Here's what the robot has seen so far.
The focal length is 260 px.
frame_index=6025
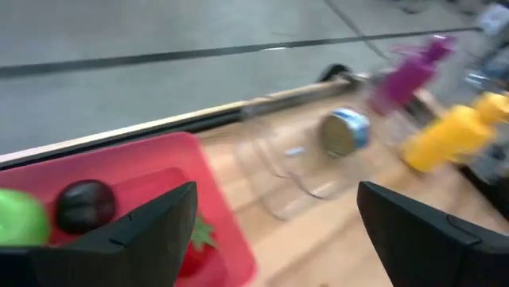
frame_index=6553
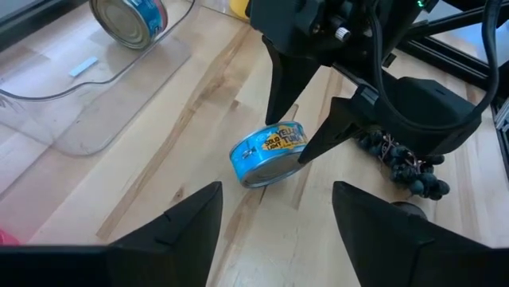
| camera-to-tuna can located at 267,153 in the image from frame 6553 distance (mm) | 235 |
